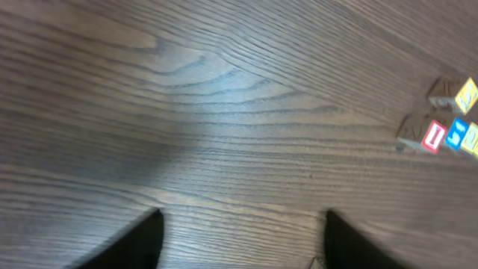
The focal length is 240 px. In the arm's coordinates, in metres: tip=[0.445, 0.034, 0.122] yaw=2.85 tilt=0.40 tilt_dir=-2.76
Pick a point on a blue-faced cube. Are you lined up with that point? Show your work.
Blue-faced cube: at (458, 129)
Going straight down, the gripper lands at: (193, 144)
Error right in the picture ≈ 0.298 m
Error up in the picture ≈ 0.004 m
Picture right, in the arm's axes = (cos(yaw), sin(yaw)) = (cos(2.85), sin(2.85)) = (-0.958, 0.287)
Picture up, in the arm's axes = (-sin(yaw), cos(yaw)) = (-0.287, -0.958)
Move = error right × picture right + error up × picture up = 0.298 × (-0.958, 0.287) + 0.004 × (-0.287, -0.958) = (-0.287, 0.082) m
Target = tip + move = (0.445, 0.034) + (-0.287, 0.082) = (0.158, 0.116) m
Distance to move = √((-0.287)² + 0.082²) = 0.298 m
Lined up (within 0.02 m)? 0.298 ≥ 0.02, so no
